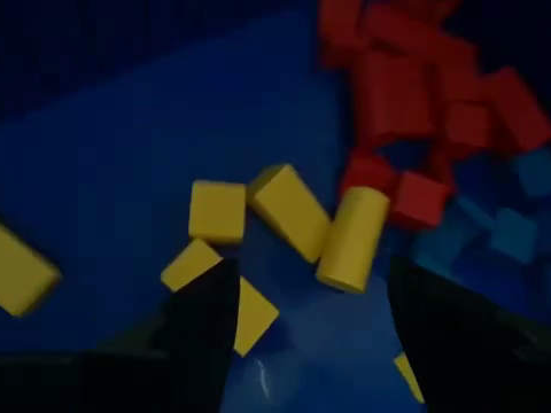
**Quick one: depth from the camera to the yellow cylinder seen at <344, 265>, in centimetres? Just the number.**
22

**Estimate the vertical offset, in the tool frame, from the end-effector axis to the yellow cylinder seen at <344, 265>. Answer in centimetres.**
down by 5

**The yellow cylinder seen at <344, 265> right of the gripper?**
Yes.

